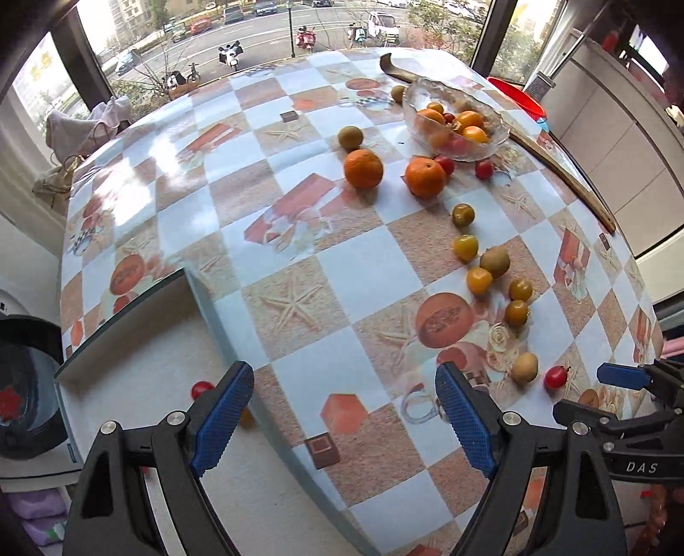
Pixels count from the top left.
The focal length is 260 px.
From the camera's point of view, how much farther is the spot at pixel (289, 297) than the spot at pixel (305, 420) in m? Digits only. Answer: 0.028
Checking: how far is the spot at pixel (124, 378) from my camera right now in m? Digits only. Answer: 0.165
Quick one: depth of the spot at pixel (414, 385) in m? Digits only. Answer: 0.180
How far does the camera sit from the spot at pixel (288, 494) in m? Digits only. Answer: 0.147
How far is the spot at pixel (305, 420) to the spot at pixel (124, 378) in m? Digits only. Answer: 0.169
distance from camera to the spot at pixel (127, 300) in m? Digits only. Answer: 0.190
